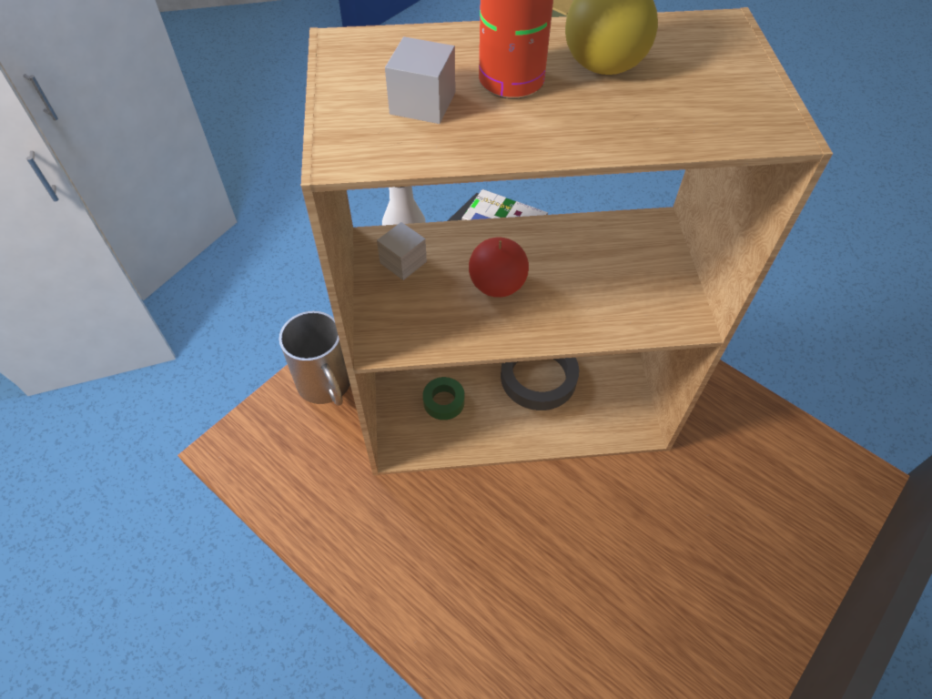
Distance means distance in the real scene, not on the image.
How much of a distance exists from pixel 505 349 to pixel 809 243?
186.1cm

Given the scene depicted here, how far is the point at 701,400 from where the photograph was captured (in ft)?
3.189

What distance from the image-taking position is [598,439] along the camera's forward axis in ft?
3.052

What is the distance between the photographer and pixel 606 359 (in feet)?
3.288

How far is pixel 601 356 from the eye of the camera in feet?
3.297

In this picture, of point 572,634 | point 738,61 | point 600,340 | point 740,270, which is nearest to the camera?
point 738,61

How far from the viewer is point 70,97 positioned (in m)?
1.588

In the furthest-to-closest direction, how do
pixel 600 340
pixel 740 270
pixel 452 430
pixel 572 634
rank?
pixel 452 430 → pixel 572 634 → pixel 600 340 → pixel 740 270

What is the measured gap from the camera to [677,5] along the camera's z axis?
2.992 metres

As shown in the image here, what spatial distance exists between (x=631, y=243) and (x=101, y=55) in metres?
1.410

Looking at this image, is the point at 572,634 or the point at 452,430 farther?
the point at 452,430

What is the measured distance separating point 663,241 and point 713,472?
1.043ft

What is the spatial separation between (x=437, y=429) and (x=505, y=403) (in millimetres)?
100

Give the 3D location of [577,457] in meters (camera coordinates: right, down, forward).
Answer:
(0.146, 0.141, 0.919)

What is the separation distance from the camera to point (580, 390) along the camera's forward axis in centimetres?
97.2

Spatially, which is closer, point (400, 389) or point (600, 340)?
point (600, 340)

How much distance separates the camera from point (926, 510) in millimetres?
753

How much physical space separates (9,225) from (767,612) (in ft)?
5.090

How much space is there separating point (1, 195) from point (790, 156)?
57.73 inches

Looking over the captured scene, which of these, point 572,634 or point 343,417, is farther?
point 343,417

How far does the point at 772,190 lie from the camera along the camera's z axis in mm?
600

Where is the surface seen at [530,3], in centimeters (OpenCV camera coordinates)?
(4.5, -24.1, 48.8)

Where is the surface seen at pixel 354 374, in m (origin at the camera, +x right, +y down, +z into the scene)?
(-0.112, 0.025, 0.706)
